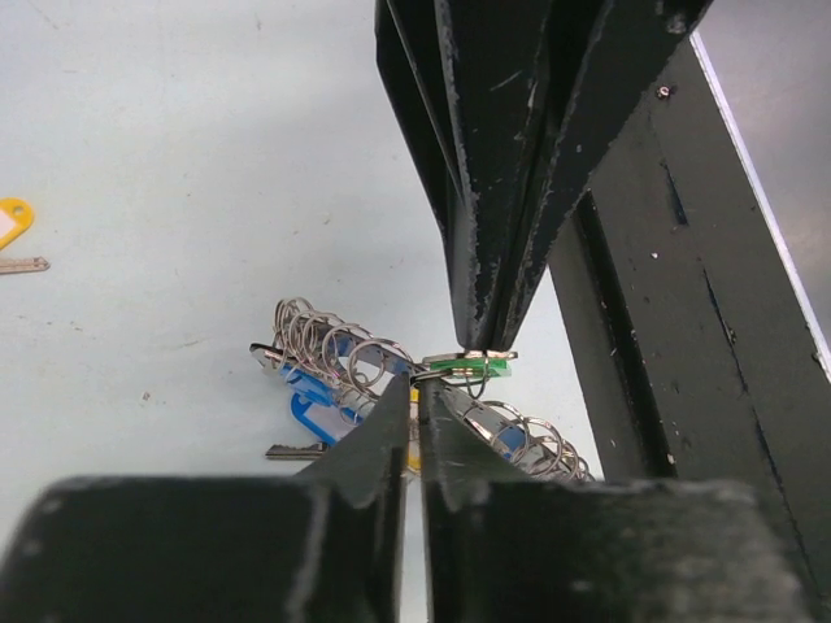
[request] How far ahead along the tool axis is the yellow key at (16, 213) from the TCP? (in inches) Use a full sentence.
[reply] Depth-wise, along the approach, the yellow key at (16, 213) lies in front of the fingers by 6.3 in.
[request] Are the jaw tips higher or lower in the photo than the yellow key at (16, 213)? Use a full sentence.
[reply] In the photo, the jaw tips appear lower than the yellow key at (16, 213).
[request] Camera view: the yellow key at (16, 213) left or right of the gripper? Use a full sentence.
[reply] To center on the yellow key at (16, 213), the arm must translate left.
